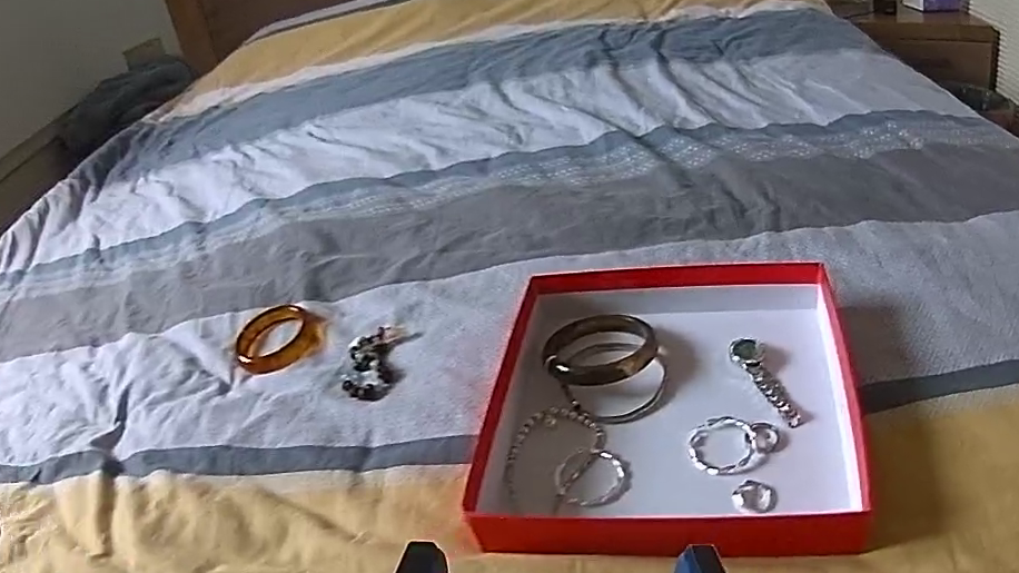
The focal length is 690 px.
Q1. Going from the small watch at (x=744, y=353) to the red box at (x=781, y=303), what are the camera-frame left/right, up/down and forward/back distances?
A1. 35 mm to the right; 36 mm up; 29 mm forward

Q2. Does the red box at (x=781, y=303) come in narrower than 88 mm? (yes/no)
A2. no

